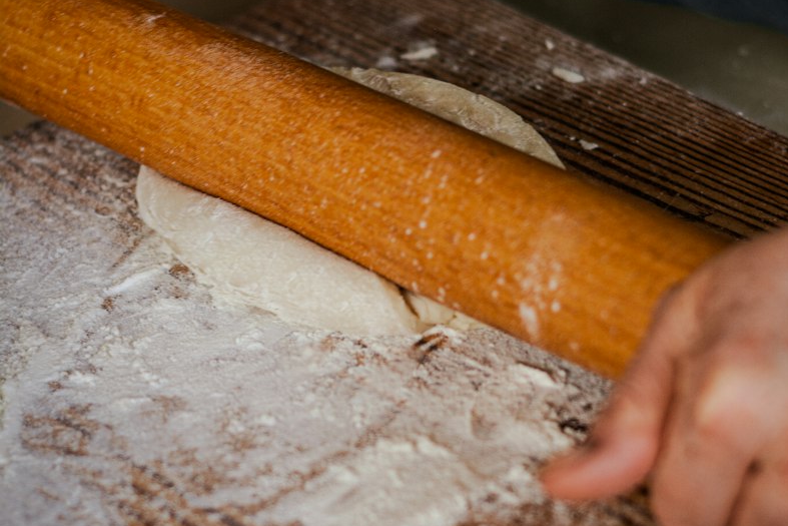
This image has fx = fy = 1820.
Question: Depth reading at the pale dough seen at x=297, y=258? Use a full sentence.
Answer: The pale dough seen at x=297, y=258 has a depth from the camera of 56 centimeters.

